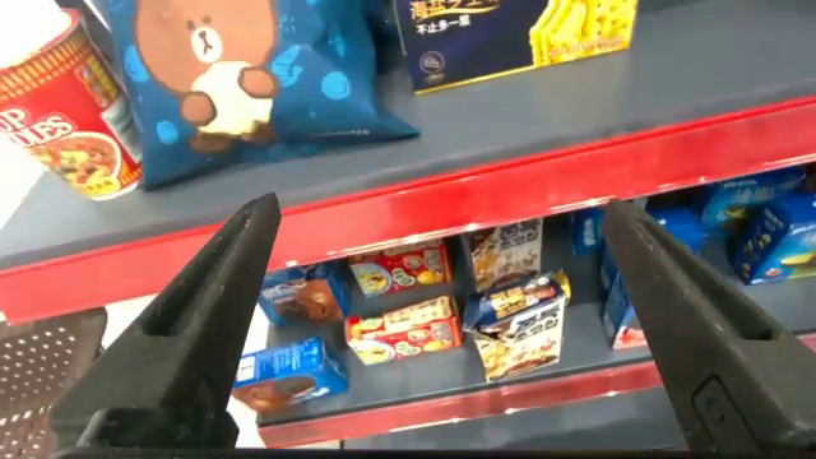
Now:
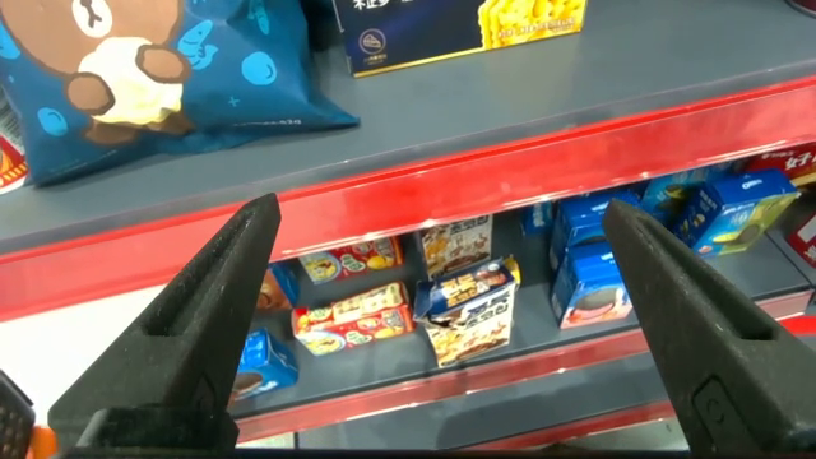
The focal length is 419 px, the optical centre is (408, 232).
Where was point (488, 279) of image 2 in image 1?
[538, 293]
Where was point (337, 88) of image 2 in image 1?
[400, 104]
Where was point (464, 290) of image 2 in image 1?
[513, 302]
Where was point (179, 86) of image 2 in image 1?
[269, 101]
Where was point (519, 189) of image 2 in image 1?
[563, 195]
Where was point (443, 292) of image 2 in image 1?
[492, 304]
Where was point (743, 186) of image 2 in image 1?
[814, 204]
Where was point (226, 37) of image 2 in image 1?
[310, 59]
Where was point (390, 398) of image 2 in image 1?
[436, 411]
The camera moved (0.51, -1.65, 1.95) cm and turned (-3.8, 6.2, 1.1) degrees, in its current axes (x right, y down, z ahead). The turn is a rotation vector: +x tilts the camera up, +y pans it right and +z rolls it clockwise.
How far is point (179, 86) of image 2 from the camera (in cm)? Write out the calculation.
Same point in image 1: (269, 101)
Lens distortion: small
Corrected for the turn = (269, 101) rotated by (3.8, -6.2, -1.1) degrees = (209, 66)
Parallax in x = 209 − 179 = 30 px
Pixels from centre = 209 − 408 = -199 px
Depth = (focal length × move right − pixels from centre × move ahead) / parallax = (419 × 0.51 − (-199) × 1.95) / 30 = (213.69 − (-388.05)) / 30 = 601.74 / 30 = 20.1 cm
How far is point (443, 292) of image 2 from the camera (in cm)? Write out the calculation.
Same point in image 1: (492, 304)
Lens distortion: small
Corrected for the turn = (492, 304) rotated by (3.8, -6.2, -1.1) degrees = (446, 274)
Parallax in y = 274 − 292 = -18 px
Pixels from centre = 274 − 232 = 42 px
Depth = (focal length × move down − pixels from centre × move ahead) / parallax = (419 × (-1.65) − 42 × 1.95) / (-18) = (-691.35 − 81.9) / (-18) = -773.25 / (-18) = 43.0 cm
